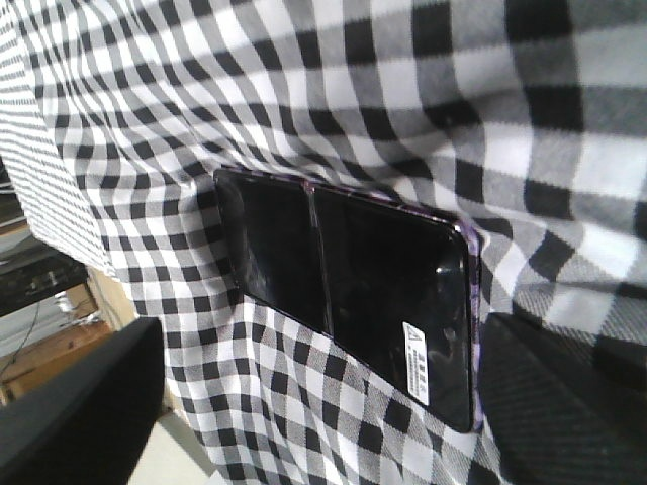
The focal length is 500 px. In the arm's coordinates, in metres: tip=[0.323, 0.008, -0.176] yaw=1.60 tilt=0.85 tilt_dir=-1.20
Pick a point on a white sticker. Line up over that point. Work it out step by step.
White sticker: pixel (414, 359)
Going straight down, the gripper lands at: (429, 277)
Offset right in the image ≈ 0.002 m
Offset up in the image ≈ -0.032 m
Image right, in the arm's axes = (cos(yaw), sin(yaw)) = (cos(1.60), sin(1.60)) = (-0.029, 1.000)
Image up, in the arm's axes = (-sin(yaw), cos(yaw)) = (-1.000, -0.029)
Move = offset right * image right + offset up * image up = 0.002 * (-0.029, 1.000) + (-0.032) * (-1.000, -0.029) = (0.032, 0.003) m
Goal = tip + move = (0.323, 0.008) + (0.032, 0.003) = (0.355, 0.011) m
Length of the move = sqrt(0.032^2 + 0.003^2) = 0.032 m
Lined up to begin with (within 0.02 m)? 0.032 >= 0.02, so no
